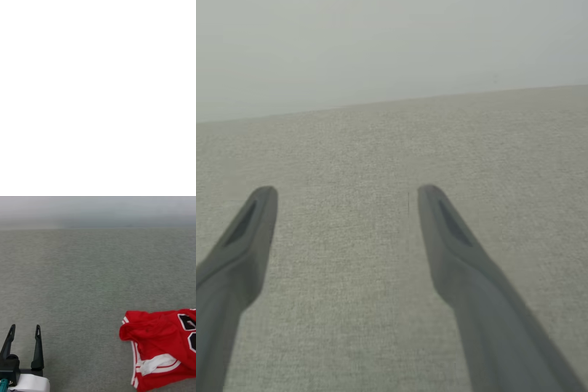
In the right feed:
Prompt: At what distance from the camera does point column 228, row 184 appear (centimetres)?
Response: About 29.3 cm

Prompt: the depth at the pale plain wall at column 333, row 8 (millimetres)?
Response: About 516 mm

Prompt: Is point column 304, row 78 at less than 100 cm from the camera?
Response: Yes

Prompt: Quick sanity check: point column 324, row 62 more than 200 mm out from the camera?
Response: Yes

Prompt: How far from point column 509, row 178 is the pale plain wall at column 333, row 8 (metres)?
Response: About 0.403 m

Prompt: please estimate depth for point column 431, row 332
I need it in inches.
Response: About 7.4 in

